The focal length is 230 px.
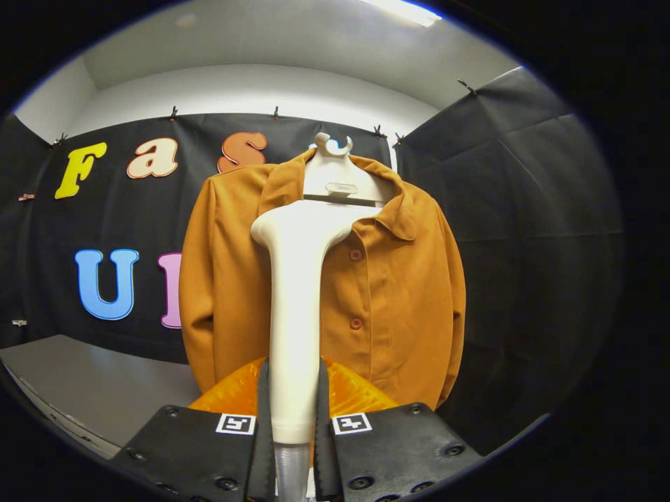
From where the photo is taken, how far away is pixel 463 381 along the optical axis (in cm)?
56.8

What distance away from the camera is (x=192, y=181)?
0.707 metres

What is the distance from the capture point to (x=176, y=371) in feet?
0.982

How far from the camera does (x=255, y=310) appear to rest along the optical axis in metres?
0.252

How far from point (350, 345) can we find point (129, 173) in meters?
1.015

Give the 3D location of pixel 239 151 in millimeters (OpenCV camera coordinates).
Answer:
(-374, -479, 799)

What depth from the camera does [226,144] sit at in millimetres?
777

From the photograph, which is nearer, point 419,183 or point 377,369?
point 377,369

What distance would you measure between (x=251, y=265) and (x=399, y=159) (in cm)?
116.7

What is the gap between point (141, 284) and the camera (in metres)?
0.587

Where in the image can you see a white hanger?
(337,182)

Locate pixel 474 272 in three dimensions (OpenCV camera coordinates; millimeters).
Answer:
(480, 74, 672)

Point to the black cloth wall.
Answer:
[507,231]

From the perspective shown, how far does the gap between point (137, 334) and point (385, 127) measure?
1.722 metres

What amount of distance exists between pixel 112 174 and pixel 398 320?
1.117 metres

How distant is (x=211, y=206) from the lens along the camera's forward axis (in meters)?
0.271

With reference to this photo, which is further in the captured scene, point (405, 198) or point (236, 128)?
point (236, 128)

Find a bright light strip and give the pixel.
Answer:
(403, 10)

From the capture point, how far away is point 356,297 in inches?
11.29

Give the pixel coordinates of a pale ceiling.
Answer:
(276,49)

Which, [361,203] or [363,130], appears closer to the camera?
[361,203]
